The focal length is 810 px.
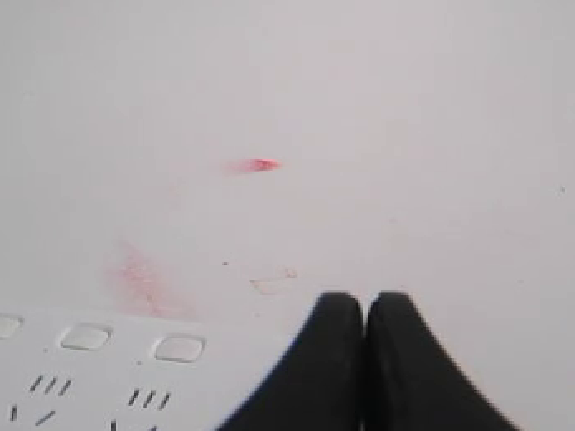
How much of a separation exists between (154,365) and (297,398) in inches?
10.03

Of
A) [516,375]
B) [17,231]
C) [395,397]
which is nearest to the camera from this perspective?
[395,397]

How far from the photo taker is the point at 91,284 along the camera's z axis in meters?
0.408

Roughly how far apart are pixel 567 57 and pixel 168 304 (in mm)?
310

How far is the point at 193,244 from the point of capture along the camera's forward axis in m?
0.423

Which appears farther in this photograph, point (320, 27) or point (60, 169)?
point (320, 27)

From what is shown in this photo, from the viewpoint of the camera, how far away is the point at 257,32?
0.623 meters

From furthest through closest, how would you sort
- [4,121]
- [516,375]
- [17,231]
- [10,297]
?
[4,121], [17,231], [10,297], [516,375]

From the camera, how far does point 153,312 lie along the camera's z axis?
38.5 centimetres

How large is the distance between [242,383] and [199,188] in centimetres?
16.8

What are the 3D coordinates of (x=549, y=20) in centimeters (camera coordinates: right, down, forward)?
(18.8, -14.0, 56.8)

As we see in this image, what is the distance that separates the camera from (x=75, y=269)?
420 mm

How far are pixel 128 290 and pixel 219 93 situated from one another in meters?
0.194

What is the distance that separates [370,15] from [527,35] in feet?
0.414

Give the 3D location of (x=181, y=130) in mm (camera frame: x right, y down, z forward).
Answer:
(-67, -54, 519)

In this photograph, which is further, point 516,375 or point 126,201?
point 126,201

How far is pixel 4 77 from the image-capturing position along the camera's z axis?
61.9cm

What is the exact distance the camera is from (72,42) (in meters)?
0.656

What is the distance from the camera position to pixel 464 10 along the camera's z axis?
23.77 inches

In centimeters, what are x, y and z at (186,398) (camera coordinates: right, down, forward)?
(-3.7, 6.8, 31.7)

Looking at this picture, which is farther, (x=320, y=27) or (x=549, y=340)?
(x=320, y=27)

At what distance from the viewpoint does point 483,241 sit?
390 millimetres

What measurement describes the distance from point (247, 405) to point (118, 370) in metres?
0.259
